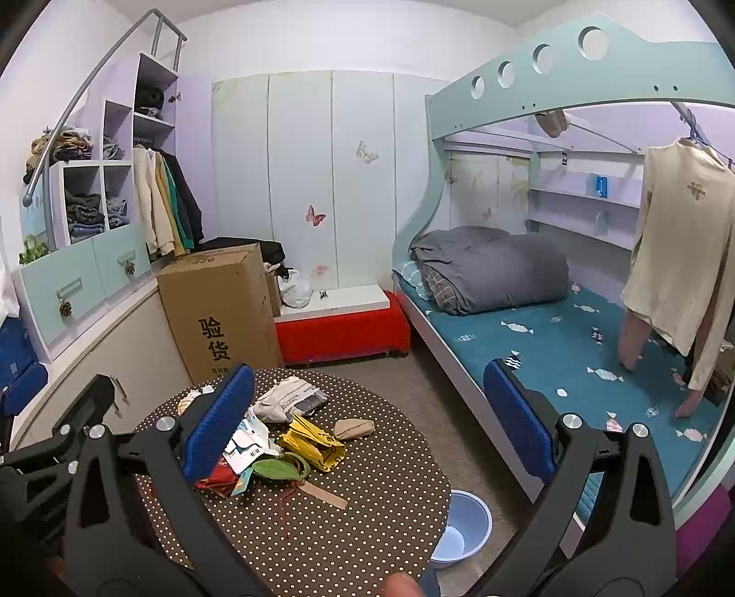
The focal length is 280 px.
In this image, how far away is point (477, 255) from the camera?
1.454 metres

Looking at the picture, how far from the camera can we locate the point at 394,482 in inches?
12.80

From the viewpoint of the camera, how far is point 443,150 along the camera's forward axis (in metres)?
1.706

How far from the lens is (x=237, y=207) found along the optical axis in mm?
1599

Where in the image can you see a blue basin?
(460, 528)

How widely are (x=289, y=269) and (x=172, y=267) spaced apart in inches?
30.80

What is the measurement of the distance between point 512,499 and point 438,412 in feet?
2.038

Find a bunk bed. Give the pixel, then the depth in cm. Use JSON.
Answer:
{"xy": [528, 340], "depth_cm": 109.7}

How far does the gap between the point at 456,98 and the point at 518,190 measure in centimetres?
101.7

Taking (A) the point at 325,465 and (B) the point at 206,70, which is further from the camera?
(B) the point at 206,70

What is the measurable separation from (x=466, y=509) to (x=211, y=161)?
2.065m

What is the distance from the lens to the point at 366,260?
74.28 inches

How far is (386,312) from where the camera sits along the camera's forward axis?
1.638 metres

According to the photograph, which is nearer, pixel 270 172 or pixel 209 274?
pixel 209 274

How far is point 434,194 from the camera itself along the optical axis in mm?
1805

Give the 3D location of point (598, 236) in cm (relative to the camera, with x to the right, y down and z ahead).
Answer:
(139.5, -28.5, 128.9)

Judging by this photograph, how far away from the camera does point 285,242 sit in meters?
1.741

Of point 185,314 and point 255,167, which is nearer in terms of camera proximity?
point 185,314

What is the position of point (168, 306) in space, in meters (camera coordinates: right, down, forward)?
(-0.879, 0.103, 1.012)
